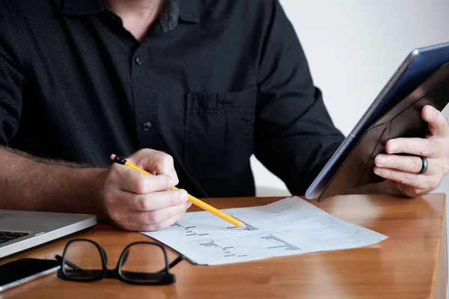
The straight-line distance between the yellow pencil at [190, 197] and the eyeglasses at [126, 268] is 0.17 metres.
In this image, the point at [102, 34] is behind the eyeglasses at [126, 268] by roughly 0.54 metres.
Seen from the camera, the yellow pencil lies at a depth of 1.18 metres.
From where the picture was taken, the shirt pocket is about 1.68 metres away.
